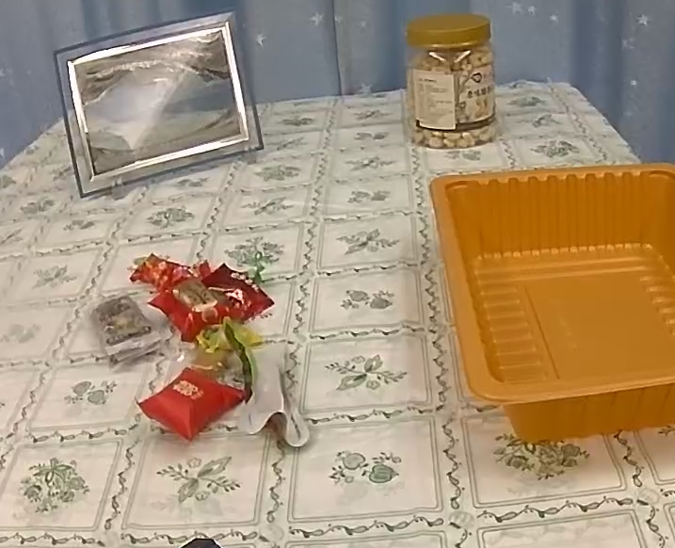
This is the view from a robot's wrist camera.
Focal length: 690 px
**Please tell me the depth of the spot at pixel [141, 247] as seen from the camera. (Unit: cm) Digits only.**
65.9

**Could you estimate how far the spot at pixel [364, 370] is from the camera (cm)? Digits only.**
46.6

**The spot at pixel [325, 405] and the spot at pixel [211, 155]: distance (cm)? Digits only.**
44.6

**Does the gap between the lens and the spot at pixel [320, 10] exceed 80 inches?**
No

